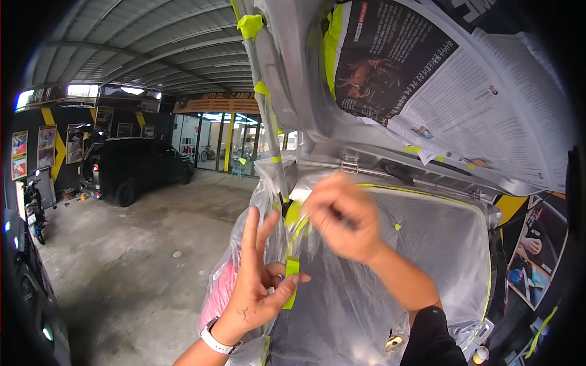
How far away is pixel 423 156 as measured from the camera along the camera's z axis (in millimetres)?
462

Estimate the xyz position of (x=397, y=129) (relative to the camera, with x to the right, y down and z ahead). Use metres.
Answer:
(0.262, -0.162, 0.403)

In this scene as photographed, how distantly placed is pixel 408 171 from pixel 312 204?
58.3cm

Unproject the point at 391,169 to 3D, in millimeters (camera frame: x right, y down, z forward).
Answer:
(348, -83, 600)

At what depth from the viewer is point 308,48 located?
0.633 ft

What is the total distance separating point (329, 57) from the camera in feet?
0.844

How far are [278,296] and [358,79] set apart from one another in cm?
39.1

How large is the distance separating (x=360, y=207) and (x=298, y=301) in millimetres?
480

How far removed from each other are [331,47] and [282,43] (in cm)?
11.2

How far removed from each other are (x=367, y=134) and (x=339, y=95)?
0.139 metres

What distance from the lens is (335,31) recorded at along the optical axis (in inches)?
7.77

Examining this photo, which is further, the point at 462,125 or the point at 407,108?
the point at 407,108

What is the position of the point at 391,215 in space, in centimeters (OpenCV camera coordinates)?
(33.9, 7.7, 58.4)

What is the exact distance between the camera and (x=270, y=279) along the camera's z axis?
257mm

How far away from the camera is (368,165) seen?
63.9 centimetres

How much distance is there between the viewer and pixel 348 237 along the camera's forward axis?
20.1 cm

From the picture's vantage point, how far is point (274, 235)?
20.39 inches

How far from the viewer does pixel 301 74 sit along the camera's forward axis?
227mm

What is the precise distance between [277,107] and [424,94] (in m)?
0.299
